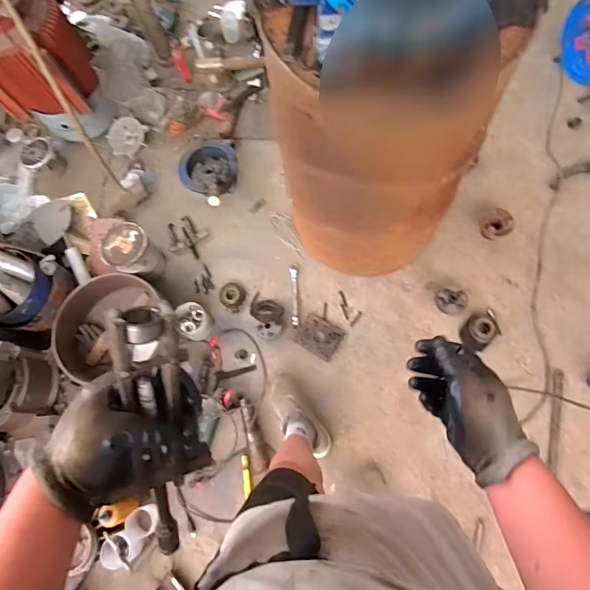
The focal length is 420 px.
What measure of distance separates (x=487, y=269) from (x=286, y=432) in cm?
98.5

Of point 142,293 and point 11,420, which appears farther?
point 142,293

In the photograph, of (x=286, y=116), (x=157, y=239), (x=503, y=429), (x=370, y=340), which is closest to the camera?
(x=503, y=429)

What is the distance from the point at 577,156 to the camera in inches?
73.40

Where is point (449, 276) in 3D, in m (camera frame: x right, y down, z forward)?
(0.609, -0.072, 1.650)

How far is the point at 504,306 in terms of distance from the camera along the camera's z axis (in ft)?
5.222

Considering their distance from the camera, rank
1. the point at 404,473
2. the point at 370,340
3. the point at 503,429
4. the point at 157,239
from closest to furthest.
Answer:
the point at 503,429
the point at 404,473
the point at 370,340
the point at 157,239

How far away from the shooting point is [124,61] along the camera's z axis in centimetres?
176.3

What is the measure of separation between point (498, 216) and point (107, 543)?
179.4cm

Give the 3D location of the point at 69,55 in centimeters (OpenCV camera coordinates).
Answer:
(-88.2, -93.7, 163.9)

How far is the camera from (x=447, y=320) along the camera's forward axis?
1.579 metres

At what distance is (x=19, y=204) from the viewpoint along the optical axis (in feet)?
6.290

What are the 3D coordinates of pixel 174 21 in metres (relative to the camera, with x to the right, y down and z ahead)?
(-0.632, -1.431, 2.197)

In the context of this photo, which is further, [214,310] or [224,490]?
[214,310]

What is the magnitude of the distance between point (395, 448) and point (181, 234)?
1.182 meters

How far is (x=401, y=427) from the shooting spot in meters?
1.486

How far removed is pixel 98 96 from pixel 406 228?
4.778 feet

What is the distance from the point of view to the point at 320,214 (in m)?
1.326

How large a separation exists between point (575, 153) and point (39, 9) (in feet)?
7.358

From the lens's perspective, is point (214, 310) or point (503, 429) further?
point (214, 310)

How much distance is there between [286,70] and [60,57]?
1.236 m

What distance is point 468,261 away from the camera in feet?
5.386

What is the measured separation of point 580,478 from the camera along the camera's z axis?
4.538ft
